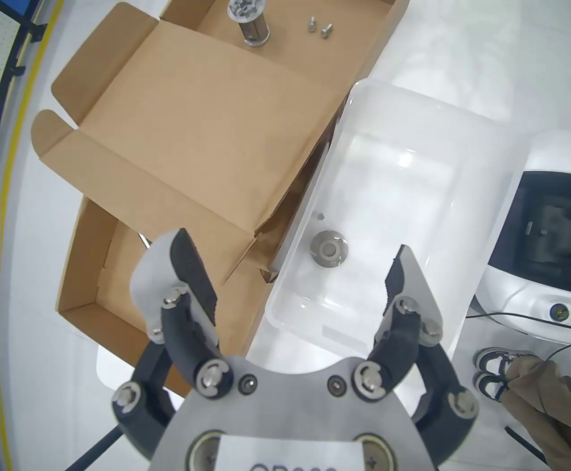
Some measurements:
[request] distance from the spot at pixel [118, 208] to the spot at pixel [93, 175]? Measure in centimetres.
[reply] 6.0 centimetres
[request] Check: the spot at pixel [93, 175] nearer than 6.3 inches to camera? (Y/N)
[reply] N
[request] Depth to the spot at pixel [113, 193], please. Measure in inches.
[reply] 9.4 inches
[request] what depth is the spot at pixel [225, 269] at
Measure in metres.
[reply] 0.216 metres
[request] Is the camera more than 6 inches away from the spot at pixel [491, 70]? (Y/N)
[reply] Y
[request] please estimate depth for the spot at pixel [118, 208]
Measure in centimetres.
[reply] 23.2 centimetres
